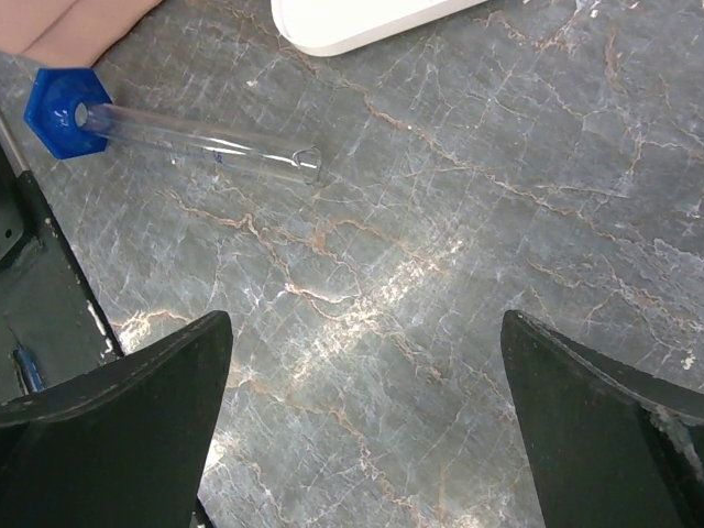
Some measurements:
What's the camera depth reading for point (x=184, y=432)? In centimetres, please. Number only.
11.2
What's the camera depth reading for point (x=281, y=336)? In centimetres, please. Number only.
24.5
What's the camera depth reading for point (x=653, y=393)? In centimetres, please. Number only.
8.0
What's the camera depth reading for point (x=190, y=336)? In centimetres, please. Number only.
11.9
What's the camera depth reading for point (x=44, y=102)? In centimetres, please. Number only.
27.0
